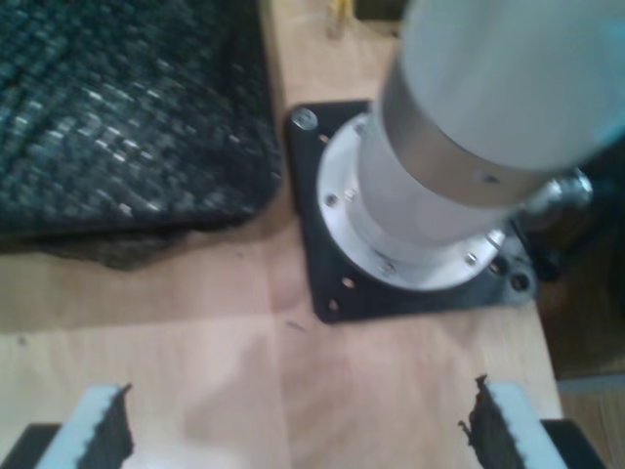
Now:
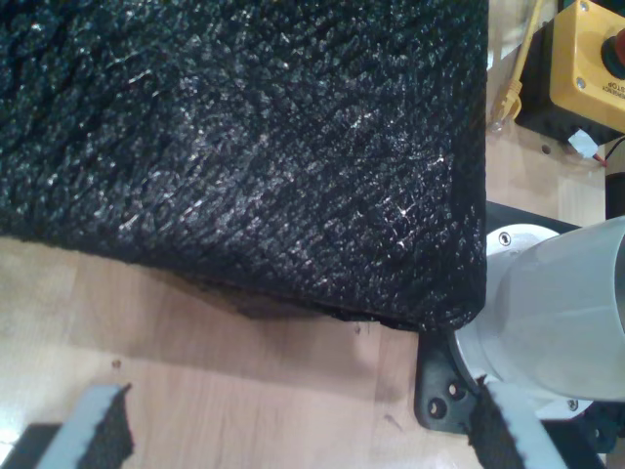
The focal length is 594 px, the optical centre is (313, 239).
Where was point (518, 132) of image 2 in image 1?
[362, 27]
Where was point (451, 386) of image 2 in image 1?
[345, 279]
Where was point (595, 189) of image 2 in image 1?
hidden
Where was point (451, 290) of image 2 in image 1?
[241, 182]
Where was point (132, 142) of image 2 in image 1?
out of view
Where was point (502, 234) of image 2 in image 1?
[358, 127]
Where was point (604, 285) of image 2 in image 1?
[384, 131]
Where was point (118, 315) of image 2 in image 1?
[12, 302]
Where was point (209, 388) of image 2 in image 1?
[109, 342]
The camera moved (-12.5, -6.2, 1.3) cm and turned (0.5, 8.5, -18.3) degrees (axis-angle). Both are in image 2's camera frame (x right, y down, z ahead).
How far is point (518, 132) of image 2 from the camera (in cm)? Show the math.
Same point in image 1: (362, 27)
Lens distortion: small
Corrected for the turn = (362, 27) rotated by (-0.5, -8.5, 18.3) degrees = (338, 47)
Parallax in x = 338 - 518 = -180 px
Pixels from centre = 338 - 313 = 25 px
Depth = (focal length * move right - pixels from centre * move ahead) / parallax = (594 * (-12.5) - 25 * 1.3) / (-180) = (-7425 - 32.5) / (-180) = -7457.5 / (-180) = 41.4 cm
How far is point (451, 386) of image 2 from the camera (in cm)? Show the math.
Same point in image 1: (345, 279)
Lens distortion: small
Corrected for the turn = (345, 279) rotated by (-0.5, -8.5, 18.3) degrees = (243, 278)
Parallax in x = 243 - 451 = -208 px
Pixels from centre = 243 - 313 = -70 px
Depth = (focal length * move right - pixels from centre * move ahead) / parallax = (594 * (-12.5) - (-70) * 1.3) / (-208) = (-7425 - (-91)) / (-208) = -7334 / (-208) = 35.3 cm
